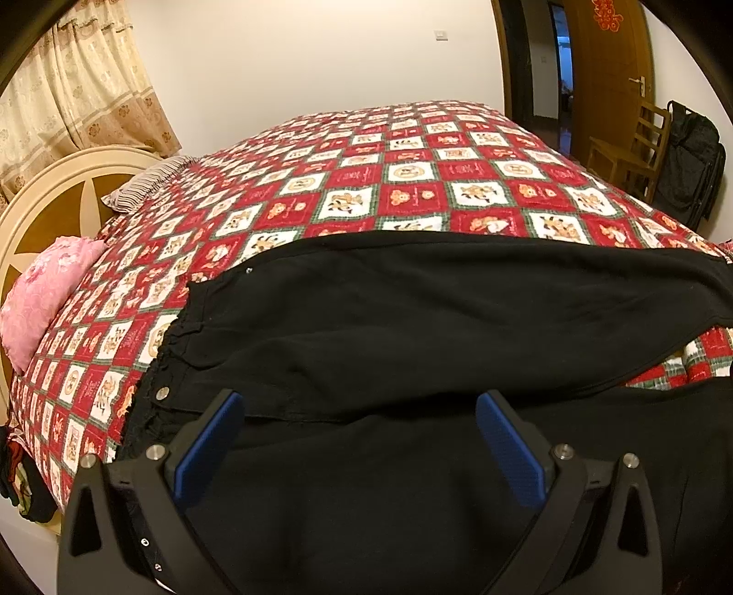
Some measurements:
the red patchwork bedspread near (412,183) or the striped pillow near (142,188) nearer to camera the red patchwork bedspread
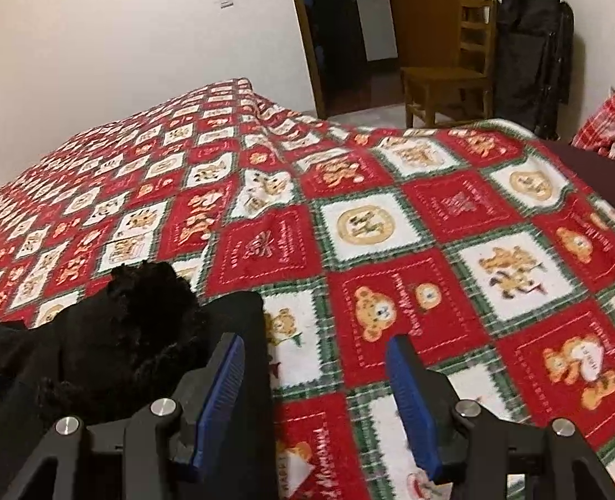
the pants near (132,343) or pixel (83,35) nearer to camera the pants near (132,343)
